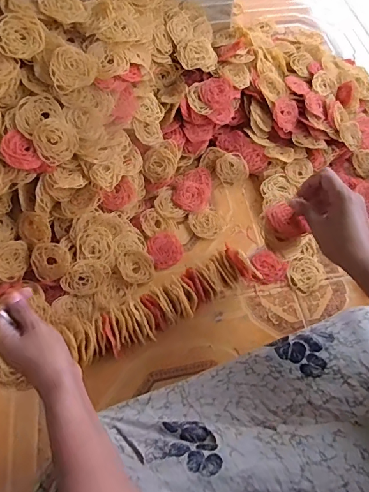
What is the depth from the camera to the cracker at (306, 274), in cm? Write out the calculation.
Opposite edges: (286, 274), (325, 274)
True span parallel to the image plane ≈ 6.4 cm
Apparent span = 325 − 286 = 39 px
Focal length ≈ 420 px
Distance from the camera = focal length × true span ÷ apparent span = 420 × 6.4 ÷ 39 = 68.9 cm
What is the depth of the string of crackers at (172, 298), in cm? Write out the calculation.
Opposite edges: (68, 347), (252, 264)
True span parallel to the image plane ≈ 29.7 cm
Apparent span = √((252 − 68)² + (347 − 264)²) = 202 px
Distance from the camera = focal length × true span ÷ apparent span = 420 × 29.7 ÷ 202 = 61.8 cm
